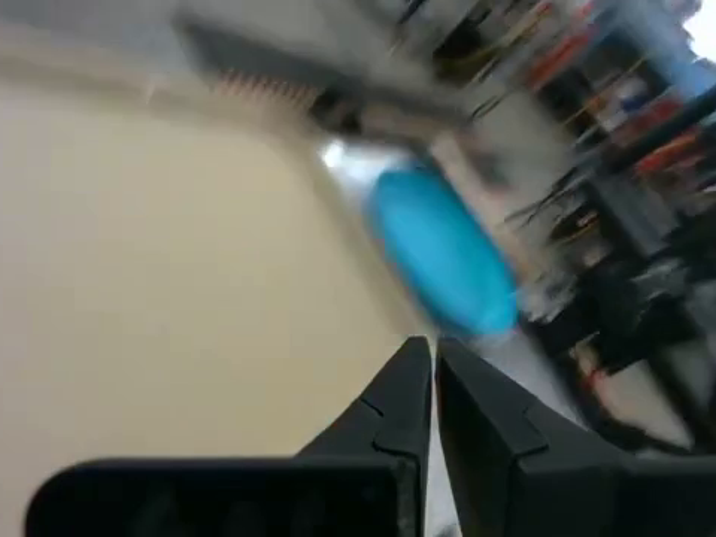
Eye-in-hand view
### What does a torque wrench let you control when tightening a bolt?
How much turning force is applied

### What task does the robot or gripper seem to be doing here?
Unclear; no object is clearly being handled

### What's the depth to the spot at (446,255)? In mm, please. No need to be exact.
Approx. 609mm.

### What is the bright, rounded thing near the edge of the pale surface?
It is a smooth blue oval object, but the photo is too blurry to tell exactly what it is.

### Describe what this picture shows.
A blurry, tilted view from above a dark gripper shows a plain cream-colored surface with a blue oval object by its edge and a jumble of dark and colorful items beyond it.

